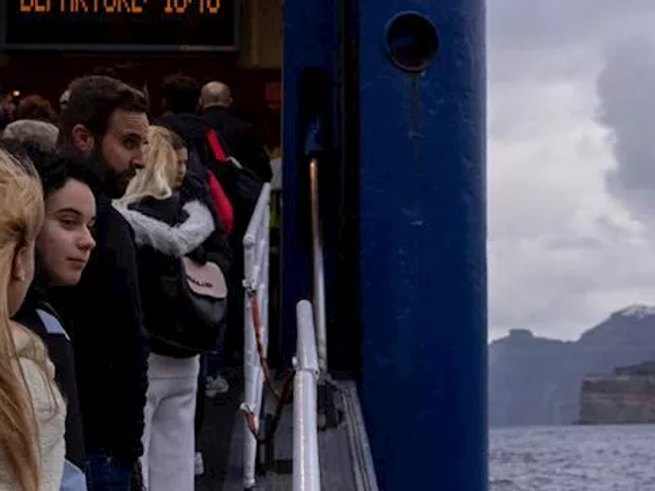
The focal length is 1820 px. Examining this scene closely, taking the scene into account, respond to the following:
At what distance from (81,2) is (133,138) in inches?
294

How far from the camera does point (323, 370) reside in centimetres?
627

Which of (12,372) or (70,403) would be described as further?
(70,403)

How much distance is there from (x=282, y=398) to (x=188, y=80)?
2.32m

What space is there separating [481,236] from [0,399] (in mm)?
5202

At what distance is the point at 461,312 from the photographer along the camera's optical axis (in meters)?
7.54

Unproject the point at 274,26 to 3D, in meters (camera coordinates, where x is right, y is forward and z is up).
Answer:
(-0.37, 12.84, 1.54)

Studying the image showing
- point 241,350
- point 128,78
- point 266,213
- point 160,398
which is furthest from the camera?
point 128,78

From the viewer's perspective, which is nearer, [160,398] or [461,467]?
[160,398]

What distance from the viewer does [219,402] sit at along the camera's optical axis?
888 cm

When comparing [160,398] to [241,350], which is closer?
[160,398]

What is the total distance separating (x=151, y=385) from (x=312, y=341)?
0.57 meters

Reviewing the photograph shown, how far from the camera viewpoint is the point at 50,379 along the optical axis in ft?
8.99

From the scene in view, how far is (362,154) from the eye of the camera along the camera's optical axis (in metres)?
7.46

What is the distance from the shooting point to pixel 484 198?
7.71m

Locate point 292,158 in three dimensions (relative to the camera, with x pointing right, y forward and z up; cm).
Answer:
(-17, 895, 43)

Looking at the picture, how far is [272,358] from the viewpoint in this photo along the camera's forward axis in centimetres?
923

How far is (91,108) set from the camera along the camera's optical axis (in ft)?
16.1

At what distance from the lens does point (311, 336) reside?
17.4 feet

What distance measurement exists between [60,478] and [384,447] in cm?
480

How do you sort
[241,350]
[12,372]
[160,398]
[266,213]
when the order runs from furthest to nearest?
[241,350] > [266,213] > [160,398] > [12,372]

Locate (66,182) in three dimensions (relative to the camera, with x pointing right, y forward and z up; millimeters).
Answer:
(-497, 3485, 120)

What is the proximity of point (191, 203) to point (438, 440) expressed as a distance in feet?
7.33
